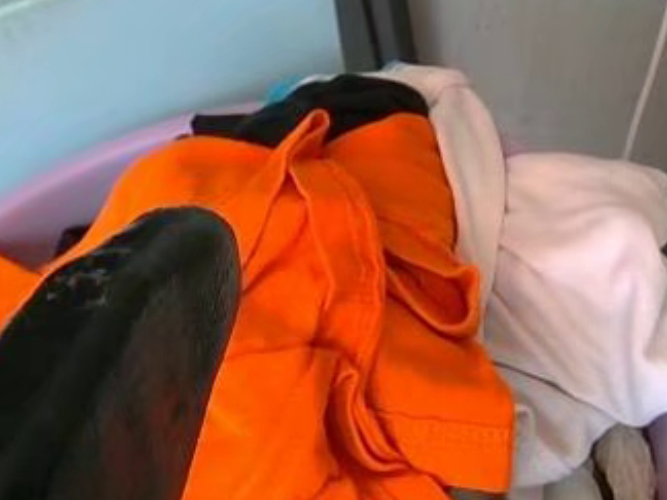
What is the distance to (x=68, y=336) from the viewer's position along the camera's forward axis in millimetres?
72

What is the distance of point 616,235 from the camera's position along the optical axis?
273 millimetres

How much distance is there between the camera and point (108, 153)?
0.383m

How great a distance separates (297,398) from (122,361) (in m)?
0.158

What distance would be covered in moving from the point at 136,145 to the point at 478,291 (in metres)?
0.185

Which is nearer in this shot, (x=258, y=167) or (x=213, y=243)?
(x=213, y=243)

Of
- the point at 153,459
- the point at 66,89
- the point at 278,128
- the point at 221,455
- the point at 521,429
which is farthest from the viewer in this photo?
the point at 66,89

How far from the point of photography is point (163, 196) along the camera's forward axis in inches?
11.35

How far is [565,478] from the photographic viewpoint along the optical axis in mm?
281

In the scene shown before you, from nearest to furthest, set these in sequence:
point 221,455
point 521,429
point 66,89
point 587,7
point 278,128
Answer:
point 221,455
point 521,429
point 278,128
point 66,89
point 587,7

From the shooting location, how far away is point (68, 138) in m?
0.409

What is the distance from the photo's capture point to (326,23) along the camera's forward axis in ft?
1.398

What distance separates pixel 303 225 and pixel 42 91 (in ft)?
0.636

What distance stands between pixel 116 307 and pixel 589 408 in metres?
0.229

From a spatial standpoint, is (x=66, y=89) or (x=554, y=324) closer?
(x=554, y=324)

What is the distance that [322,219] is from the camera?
253mm

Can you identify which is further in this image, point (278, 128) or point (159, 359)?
point (278, 128)

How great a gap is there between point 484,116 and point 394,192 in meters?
0.086

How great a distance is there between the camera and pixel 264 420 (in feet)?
0.739

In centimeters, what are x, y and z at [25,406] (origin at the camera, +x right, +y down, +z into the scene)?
(-2.2, 1.1, 6.6)

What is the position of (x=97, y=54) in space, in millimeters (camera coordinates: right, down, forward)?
(-105, -89, 393)

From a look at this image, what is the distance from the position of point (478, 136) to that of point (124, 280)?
270 mm

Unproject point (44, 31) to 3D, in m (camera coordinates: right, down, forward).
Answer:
(-0.125, -0.096, 0.381)
